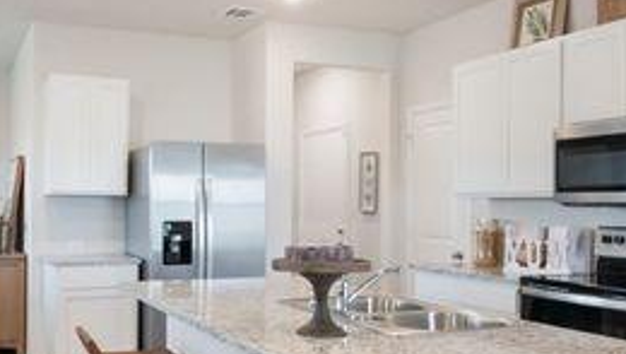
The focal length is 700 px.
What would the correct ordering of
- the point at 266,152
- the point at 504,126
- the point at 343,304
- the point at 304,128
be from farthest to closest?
the point at 304,128 → the point at 266,152 → the point at 504,126 → the point at 343,304

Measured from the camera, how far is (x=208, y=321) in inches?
89.4

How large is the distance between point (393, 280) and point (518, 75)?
2.06m

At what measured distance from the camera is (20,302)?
5.20m

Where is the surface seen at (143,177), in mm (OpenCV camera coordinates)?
(-1255, 0, 5005)

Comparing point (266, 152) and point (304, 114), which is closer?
point (266, 152)

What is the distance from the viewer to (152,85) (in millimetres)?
5572

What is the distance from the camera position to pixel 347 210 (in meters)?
6.65

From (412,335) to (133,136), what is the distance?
3.84 m

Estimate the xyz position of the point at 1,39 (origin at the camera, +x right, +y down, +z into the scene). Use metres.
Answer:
(-2.63, -1.16, 5.58)

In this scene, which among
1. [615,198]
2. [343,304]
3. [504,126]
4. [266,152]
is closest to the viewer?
[343,304]

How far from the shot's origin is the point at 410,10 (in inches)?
205

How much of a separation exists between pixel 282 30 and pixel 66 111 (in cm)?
174

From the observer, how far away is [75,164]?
4.99 meters

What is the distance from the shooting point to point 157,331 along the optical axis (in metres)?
4.92

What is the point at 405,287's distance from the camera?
5626 mm

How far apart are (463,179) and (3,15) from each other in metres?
3.41

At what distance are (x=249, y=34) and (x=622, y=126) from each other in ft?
9.47

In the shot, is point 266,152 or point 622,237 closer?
point 622,237

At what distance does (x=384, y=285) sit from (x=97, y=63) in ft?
9.28

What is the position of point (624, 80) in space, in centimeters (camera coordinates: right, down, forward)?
(148, -47, 378)

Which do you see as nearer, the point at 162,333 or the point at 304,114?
the point at 162,333

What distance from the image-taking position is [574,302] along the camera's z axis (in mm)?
3561
